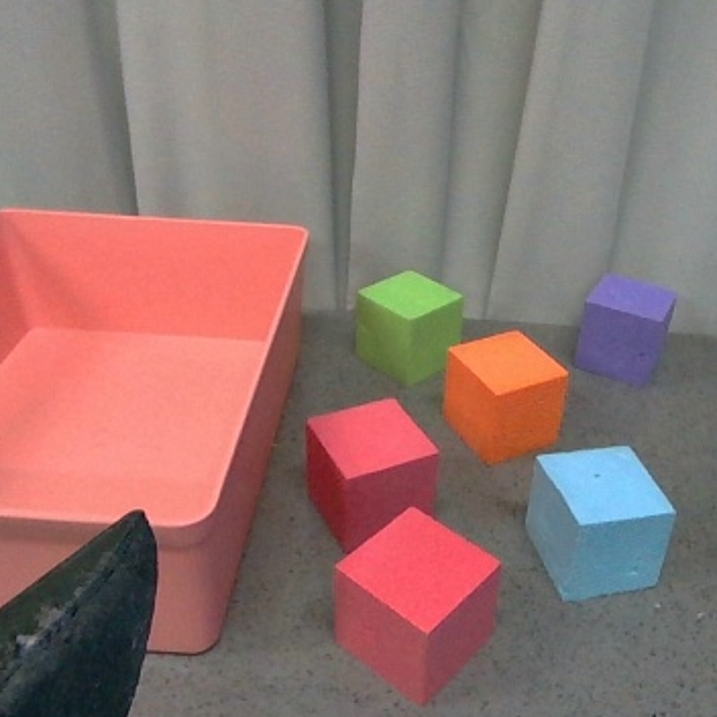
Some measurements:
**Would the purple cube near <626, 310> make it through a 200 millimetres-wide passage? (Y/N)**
Y

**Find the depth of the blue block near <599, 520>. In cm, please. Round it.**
43 centimetres or so.

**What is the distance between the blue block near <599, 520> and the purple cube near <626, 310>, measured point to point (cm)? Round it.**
About 24 centimetres.

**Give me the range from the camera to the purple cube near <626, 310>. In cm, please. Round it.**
Around 63 centimetres.

